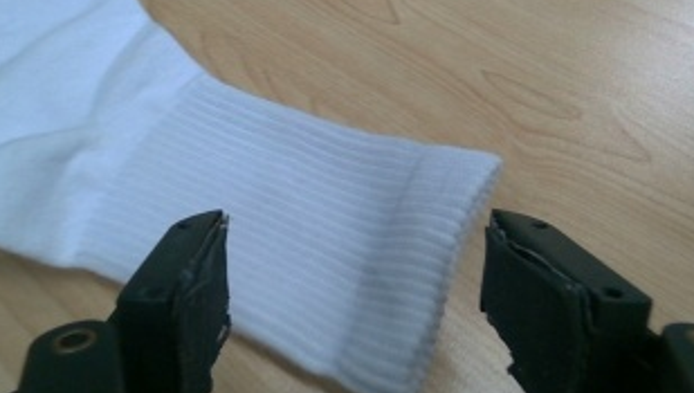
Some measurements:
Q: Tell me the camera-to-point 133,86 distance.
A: 0.166 m
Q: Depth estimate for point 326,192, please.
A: 0.152 m
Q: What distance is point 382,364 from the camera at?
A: 0.124 m
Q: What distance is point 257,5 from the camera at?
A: 0.193 m
